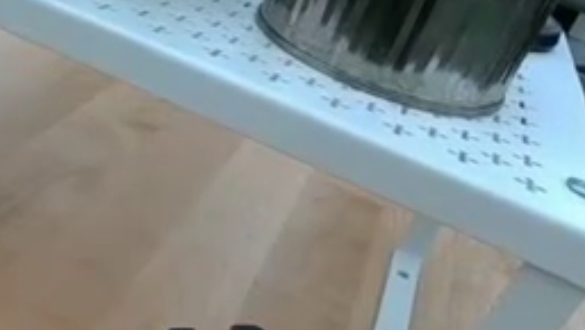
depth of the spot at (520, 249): 6.9 inches
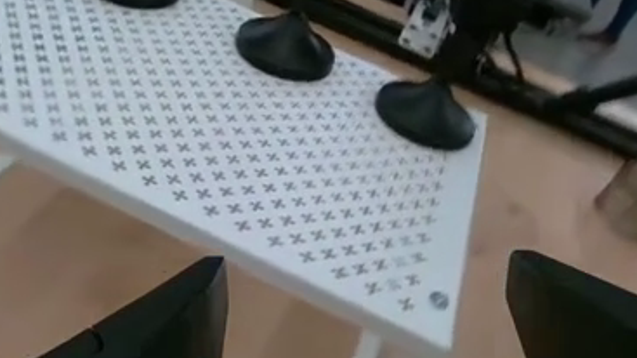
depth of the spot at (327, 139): 12.8 inches
